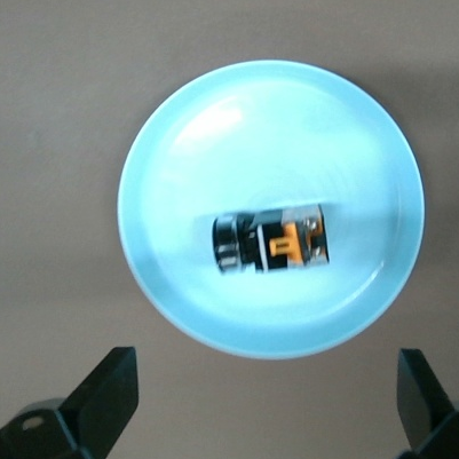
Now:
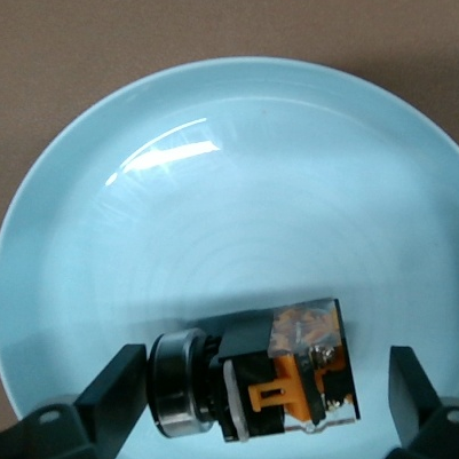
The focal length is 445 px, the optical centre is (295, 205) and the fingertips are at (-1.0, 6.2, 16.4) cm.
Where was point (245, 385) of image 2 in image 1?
[268, 240]
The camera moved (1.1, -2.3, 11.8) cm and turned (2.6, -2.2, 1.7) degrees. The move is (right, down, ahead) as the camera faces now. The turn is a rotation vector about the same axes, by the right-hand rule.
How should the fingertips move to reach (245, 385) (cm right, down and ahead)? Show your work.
In image 1: (268, 240)
Lens distortion: small
Corrected for the turn = (268, 240) rotated by (-2.6, 2.2, -1.7) degrees = (286, 261)
Shift in y = 261 - 385 = -124 px
Pixels from centre = 261 - 205 = 56 px
Depth = (focal length · move down - pixels from centre · move ahead) / shift = (445 · (-2.3) - 56 · 11.8) / (-124) = (-1023.5 - 660.8) / (-124) = -1684.3 / (-124) = 13.6 cm
Right of the camera = (x - centre x) · depth / focal length = (245 - 295) · 13.6 / 445 = -1.5 cm
Down from the camera = (y - centre y) · depth / focal length = (385 - 205) · 13.6 / 445 = 5.5 cm
From the fingertips = (right, down, depth) - fingertips = (-1.5, 5.5, 13.6) - (-1.0, 6.2, 16.4) = (-0.5, -0.7, -2.8) cm
Between the fingers? maybe
